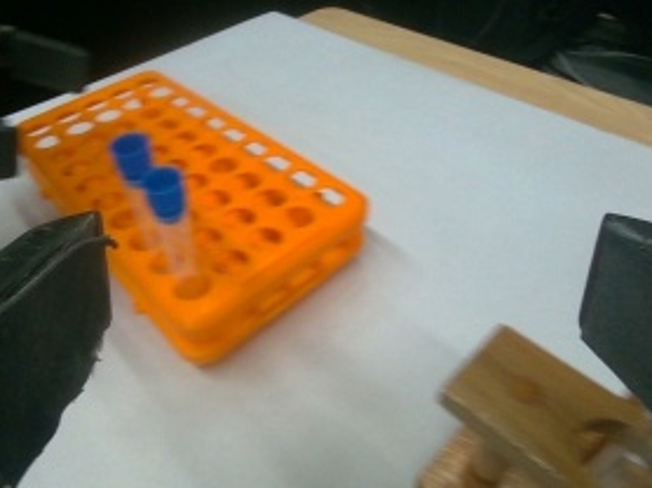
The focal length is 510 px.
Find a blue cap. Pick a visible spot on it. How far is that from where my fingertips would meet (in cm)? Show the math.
Where the fingertips would meet: at (331, 245), depth ≈ 11.2 cm
Blue cap: at (163, 179), depth ≈ 19.4 cm
Ahead = object depth − fingertip depth = 19.4 − 11.2 = 8.2 cm
Right of the fingertips ≈ -5.8 cm
Down from the fingertips ≈ -1.9 cm
Straight-line distance = √(ahead² + right² + down²) = √(8.2² + (-5.8)² + (-1.9)²) = 10.2 cm
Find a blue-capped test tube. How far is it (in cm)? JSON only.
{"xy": [130, 146], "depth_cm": 20.5}
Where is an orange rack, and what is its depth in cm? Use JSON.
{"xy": [277, 214], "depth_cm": 27.3}
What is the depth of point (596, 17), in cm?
187.9
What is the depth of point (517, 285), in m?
0.286
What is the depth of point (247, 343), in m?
0.270
